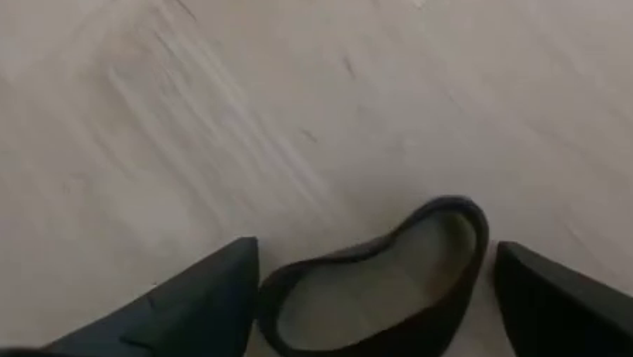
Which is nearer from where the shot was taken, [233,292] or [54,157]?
[233,292]

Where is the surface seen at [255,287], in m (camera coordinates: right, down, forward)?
(-0.013, 0.024, 0.101)

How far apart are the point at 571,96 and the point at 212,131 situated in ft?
0.297

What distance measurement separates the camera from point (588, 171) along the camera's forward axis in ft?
0.351

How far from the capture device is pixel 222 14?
12.1 cm

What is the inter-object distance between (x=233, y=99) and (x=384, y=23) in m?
0.044

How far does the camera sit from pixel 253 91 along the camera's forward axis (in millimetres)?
118

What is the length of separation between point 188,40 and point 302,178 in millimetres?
48

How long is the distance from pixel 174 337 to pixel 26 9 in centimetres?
11.2

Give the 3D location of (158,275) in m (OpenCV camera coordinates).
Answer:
(-0.039, 0.024, 0.115)

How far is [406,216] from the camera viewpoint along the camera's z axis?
110mm

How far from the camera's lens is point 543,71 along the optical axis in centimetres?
11.1

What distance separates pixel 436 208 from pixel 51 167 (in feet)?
0.326

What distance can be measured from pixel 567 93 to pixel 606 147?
1.6 centimetres

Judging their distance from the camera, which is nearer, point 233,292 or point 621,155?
point 233,292

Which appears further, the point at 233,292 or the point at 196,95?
the point at 196,95

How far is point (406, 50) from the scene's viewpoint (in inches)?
4.53

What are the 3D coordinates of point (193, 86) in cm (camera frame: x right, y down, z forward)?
(-3.2, -2.4, 12.0)

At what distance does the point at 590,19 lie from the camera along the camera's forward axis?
11.1 centimetres

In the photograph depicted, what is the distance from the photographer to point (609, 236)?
4.12 inches

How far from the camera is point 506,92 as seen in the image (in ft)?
0.364
